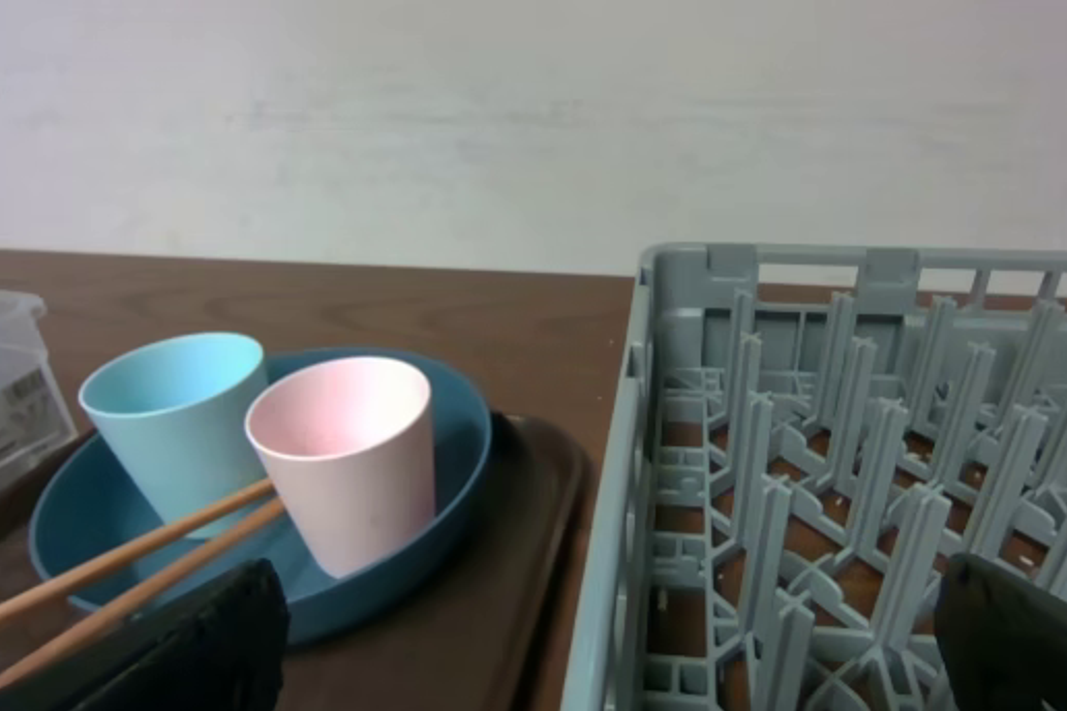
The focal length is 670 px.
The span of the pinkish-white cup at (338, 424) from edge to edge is 7 centimetres.
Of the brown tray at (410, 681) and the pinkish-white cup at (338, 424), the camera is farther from the pinkish-white cup.
